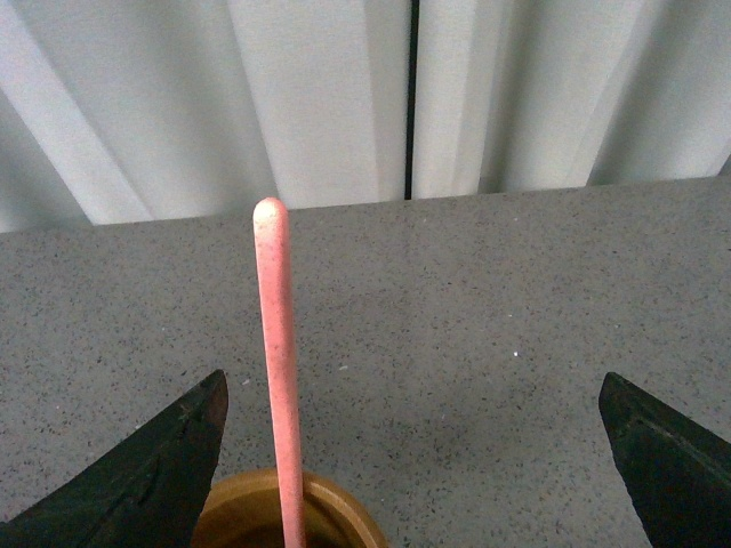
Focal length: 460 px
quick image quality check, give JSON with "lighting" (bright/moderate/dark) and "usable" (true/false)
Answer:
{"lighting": "moderate", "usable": true}
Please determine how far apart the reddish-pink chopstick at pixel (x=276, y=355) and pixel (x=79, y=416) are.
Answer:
The reddish-pink chopstick at pixel (x=276, y=355) and pixel (x=79, y=416) sit about 26.2 cm from each other.
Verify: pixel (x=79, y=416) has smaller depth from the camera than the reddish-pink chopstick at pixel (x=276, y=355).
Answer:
No.
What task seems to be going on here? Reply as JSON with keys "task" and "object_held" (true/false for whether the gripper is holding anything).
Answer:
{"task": "picking up a pink stick from a brown round container, or having just placed it there", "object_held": false}
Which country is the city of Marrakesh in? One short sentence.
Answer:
Marrakesh is in Morocco.
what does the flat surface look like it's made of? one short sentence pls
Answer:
It looks like speckled grey stone or a stone-effect laminate.
